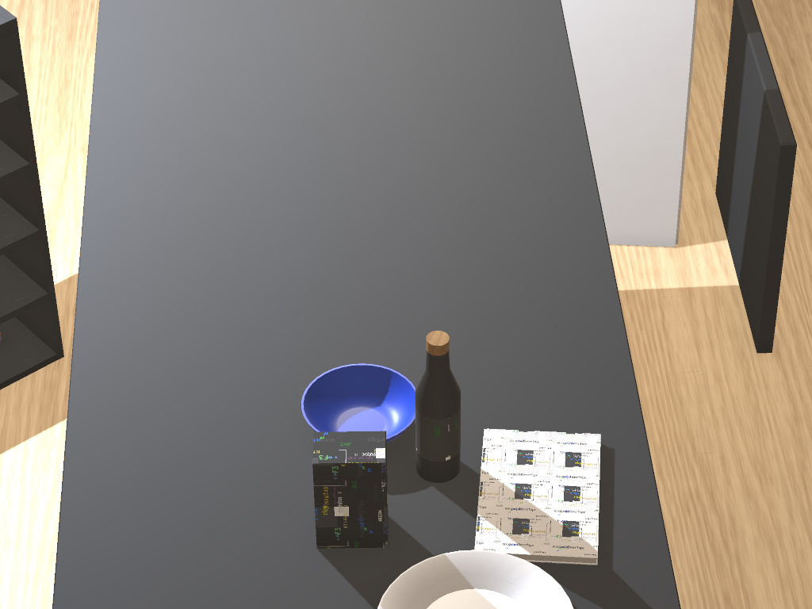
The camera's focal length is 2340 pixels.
Along the camera's viewing axis, the box at pixel 350,489 is 3.0 metres out.
Looking through the camera, the bowl at pixel 360,400 is about 3.3 metres away.
Judging by eye, the bottle at pixel 438,415 is 3.1 metres from the camera.
The range from the camera to the book at pixel 540,496 is 3.1 metres.
The distance between the lens and the point at 526,512 is 3.1 metres.
